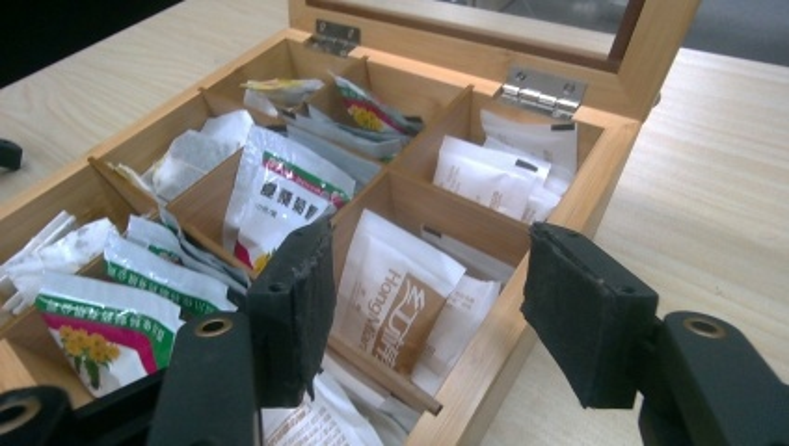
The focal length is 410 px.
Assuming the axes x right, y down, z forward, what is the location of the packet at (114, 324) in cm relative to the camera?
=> (-10.2, 3.7, 14.6)
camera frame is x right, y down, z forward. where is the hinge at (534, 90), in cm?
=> (6.9, -6.5, 19.6)
